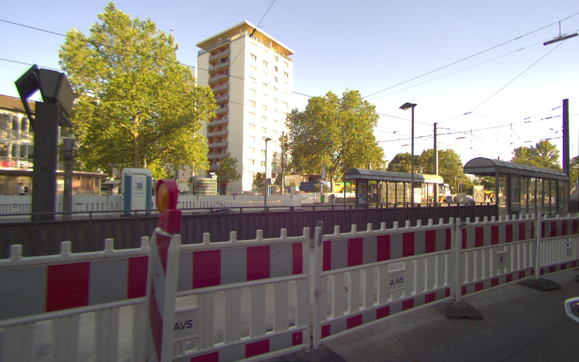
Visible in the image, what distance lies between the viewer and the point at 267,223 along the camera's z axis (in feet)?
23.5

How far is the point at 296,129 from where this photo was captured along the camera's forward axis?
51.2m

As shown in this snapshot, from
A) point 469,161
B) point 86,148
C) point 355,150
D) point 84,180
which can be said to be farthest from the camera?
point 355,150

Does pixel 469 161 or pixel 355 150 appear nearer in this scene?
pixel 469 161

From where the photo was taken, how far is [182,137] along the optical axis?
36.3m

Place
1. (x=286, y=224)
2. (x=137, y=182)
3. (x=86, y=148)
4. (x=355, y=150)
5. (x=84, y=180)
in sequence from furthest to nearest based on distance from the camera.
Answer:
1. (x=355, y=150)
2. (x=86, y=148)
3. (x=84, y=180)
4. (x=137, y=182)
5. (x=286, y=224)

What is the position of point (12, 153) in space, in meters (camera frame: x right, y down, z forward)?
(-38.95, -4.01, 41.48)

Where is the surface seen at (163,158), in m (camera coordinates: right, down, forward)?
(-19.00, -3.54, 43.92)

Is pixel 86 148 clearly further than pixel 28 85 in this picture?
Yes

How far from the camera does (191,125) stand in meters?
36.0

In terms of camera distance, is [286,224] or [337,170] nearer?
[286,224]

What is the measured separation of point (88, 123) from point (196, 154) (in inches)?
515

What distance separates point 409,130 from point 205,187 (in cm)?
3045

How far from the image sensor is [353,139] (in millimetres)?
47530

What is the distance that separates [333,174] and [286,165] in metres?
20.4

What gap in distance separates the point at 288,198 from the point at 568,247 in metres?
16.2

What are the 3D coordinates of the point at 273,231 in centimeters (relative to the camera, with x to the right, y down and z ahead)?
(-45, 115, 727)

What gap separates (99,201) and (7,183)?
794 inches

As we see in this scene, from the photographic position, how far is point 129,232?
5472 mm

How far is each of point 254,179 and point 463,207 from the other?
5595 cm

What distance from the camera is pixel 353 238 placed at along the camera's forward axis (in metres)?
8.39

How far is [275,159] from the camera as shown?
79.4 metres

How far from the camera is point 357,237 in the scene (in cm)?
848
